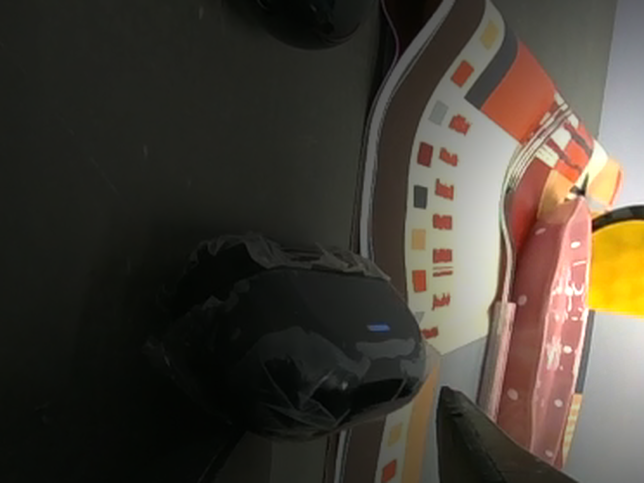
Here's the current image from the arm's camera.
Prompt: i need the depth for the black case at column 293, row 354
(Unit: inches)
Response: 4 in.

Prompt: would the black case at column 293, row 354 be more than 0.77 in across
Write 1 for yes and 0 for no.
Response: 1

